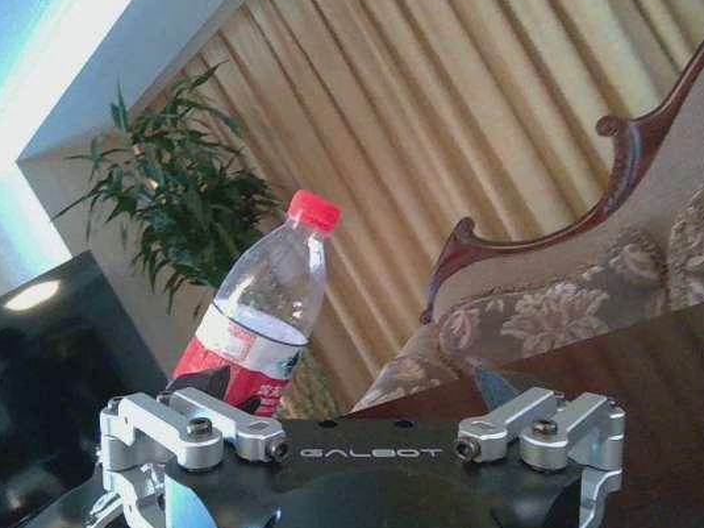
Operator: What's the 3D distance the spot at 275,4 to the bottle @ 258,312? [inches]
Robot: around 100.2 in
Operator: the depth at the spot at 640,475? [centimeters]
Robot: around 39.7 cm
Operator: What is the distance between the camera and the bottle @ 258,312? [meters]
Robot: around 0.305 m
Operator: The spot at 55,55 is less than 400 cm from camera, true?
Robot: yes
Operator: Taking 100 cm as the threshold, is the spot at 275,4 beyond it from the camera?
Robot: yes
